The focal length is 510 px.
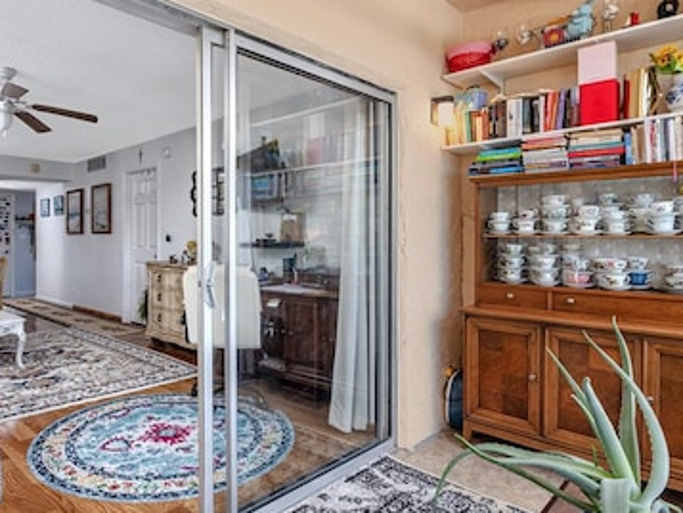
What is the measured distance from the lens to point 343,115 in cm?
277

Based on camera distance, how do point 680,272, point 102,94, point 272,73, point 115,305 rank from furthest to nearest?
point 115,305, point 102,94, point 680,272, point 272,73

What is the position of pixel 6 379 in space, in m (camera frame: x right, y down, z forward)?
(-2.76, 1.02, 3.83)

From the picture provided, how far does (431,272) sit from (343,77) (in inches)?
49.2

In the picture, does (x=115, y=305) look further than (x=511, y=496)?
Yes

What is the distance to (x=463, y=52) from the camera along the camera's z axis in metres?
3.17

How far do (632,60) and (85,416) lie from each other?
3799mm

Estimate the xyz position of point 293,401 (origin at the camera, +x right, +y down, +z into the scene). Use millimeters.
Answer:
(-253, 717, 2516)

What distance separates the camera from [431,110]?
316 centimetres

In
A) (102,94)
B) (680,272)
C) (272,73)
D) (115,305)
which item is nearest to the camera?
(272,73)

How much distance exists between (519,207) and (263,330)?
1778mm

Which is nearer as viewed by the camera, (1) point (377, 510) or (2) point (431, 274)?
(1) point (377, 510)

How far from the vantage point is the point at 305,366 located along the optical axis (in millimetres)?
2604

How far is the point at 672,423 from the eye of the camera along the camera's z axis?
2481 mm

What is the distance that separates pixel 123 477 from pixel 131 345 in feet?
9.96

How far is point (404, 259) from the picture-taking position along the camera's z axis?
2.96 meters

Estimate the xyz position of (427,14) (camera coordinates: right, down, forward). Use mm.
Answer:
(464, -1387, 3077)

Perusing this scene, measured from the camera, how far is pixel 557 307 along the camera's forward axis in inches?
113

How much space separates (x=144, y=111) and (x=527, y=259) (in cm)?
385

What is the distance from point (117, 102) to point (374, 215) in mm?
3077

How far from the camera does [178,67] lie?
3.82 meters

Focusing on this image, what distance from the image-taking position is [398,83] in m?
2.84
